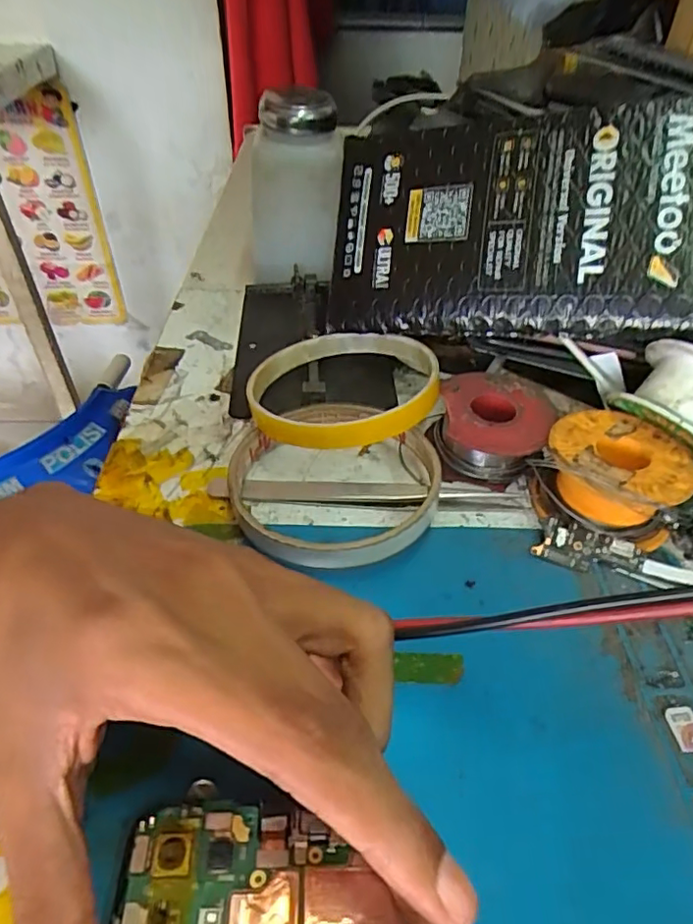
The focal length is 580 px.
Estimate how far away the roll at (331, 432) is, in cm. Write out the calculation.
Edges: (246, 391), (439, 391)
Physical span ~ 8.4 cm
Apparent span = 439 - 246 = 193 px
Distance = focal length * physical span / apparent span = 580 * 8.4 / 193 = 25.2 cm
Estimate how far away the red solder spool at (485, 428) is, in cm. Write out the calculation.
Edges: (428, 430), (550, 430)
Physical span ~ 5.3 cm
Apparent span = 550 - 428 = 122 px
Distance = focal length * physical span / apparent span = 580 * 5.3 / 122 = 25.2 cm
